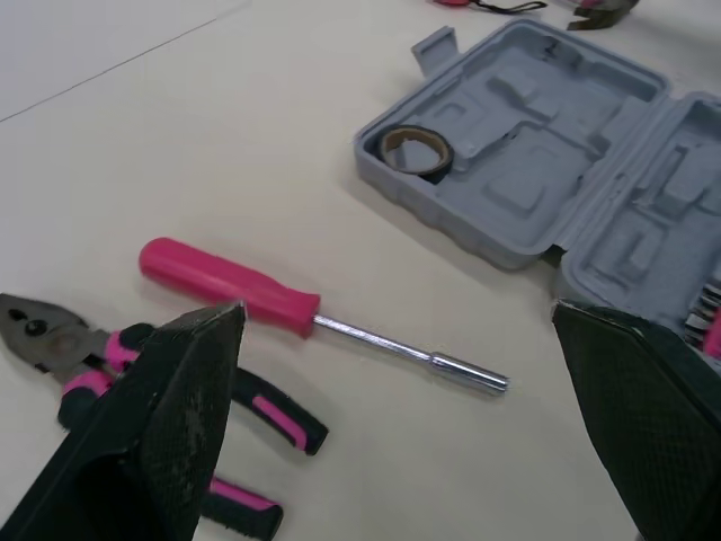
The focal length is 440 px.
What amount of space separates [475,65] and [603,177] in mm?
122

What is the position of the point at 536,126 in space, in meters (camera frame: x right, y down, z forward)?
(0.111, -0.091, 0.282)

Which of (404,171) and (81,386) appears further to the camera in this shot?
(404,171)

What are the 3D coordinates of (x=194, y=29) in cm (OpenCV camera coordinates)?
(-12.9, -18.3, 33.6)

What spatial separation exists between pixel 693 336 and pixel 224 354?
217mm

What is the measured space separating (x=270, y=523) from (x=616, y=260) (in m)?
0.199

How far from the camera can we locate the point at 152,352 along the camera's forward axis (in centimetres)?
6.9

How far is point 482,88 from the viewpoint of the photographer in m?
0.299

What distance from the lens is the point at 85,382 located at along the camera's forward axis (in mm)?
171

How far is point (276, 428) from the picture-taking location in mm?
168

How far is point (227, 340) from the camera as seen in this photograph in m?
0.089

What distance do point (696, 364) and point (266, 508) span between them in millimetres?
139

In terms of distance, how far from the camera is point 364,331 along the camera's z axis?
202 millimetres

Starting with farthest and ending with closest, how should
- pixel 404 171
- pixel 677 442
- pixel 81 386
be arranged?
1. pixel 404 171
2. pixel 81 386
3. pixel 677 442

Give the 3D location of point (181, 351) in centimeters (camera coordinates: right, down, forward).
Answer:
(-2.8, 1.3, 6.9)

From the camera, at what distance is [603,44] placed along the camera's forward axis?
1.176ft

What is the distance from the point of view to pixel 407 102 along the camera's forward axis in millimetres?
265

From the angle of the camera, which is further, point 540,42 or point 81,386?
point 540,42

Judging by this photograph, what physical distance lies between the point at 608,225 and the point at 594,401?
17.3cm

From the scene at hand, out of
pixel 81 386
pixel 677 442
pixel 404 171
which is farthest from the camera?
pixel 404 171

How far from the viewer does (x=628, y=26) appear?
37.6 cm

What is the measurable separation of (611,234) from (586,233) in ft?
0.090

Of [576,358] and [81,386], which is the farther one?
[81,386]
